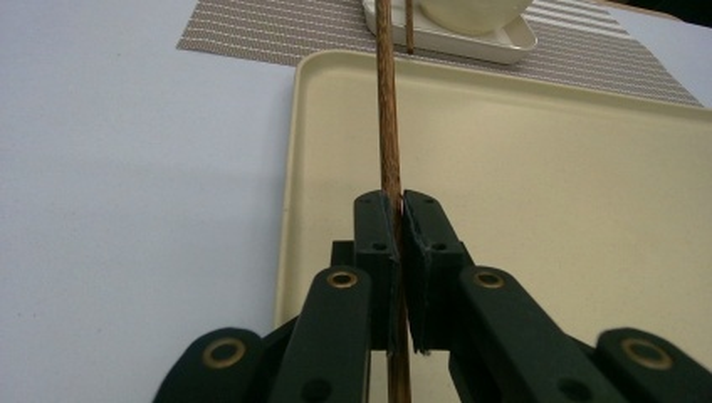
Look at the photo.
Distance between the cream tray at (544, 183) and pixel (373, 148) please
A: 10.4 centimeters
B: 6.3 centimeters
A: 10.4 centimeters

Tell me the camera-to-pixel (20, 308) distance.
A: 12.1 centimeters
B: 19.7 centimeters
A: 12.1 centimeters

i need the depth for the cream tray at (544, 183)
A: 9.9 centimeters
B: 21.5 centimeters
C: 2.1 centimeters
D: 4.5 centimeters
B: 21.5 centimeters

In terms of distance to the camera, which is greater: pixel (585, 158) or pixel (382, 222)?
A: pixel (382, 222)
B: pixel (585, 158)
B: pixel (585, 158)

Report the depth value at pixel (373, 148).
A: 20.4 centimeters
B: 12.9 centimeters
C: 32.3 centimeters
A: 20.4 centimeters

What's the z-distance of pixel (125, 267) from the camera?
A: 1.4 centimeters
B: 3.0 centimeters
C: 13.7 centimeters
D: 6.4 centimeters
C: 13.7 centimeters

